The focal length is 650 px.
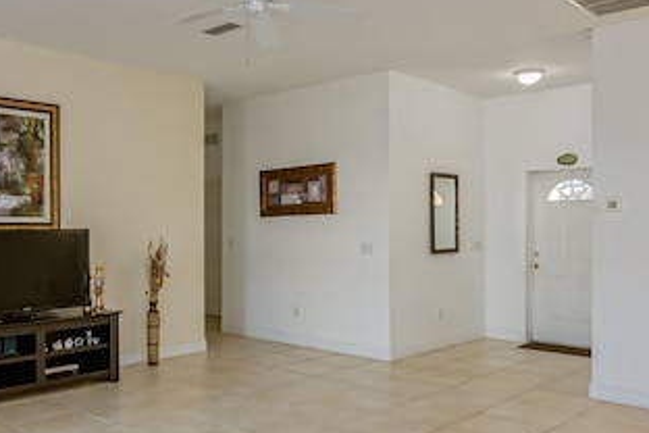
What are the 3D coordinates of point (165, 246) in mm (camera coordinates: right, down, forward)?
(-1616, 306, 6454)

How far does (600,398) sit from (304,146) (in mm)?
3867

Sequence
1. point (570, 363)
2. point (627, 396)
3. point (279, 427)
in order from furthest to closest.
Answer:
1. point (570, 363)
2. point (627, 396)
3. point (279, 427)

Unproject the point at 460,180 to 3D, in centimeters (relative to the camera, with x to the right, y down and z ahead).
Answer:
(154, -41, 784)

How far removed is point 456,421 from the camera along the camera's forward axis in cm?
459

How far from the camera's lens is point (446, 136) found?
7580 millimetres

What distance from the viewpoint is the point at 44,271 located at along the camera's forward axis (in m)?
5.11

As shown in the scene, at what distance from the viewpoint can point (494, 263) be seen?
820cm

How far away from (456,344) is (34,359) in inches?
184

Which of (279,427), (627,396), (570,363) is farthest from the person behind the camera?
(570,363)

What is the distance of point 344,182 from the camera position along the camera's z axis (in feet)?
23.1

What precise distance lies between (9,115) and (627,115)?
16.1 ft

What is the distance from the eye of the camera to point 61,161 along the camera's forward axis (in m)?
5.62

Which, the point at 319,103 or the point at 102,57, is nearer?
the point at 102,57

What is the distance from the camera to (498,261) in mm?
8161

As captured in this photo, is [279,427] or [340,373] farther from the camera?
[340,373]

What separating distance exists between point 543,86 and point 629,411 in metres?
3.78

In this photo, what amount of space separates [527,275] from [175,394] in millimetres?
4576

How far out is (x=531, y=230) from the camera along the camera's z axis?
797 centimetres

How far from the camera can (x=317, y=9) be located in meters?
3.65

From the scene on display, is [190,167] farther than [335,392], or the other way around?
[190,167]

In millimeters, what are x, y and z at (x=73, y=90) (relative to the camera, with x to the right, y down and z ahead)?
(-2264, -1130, 5750)

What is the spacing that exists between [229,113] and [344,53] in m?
2.64
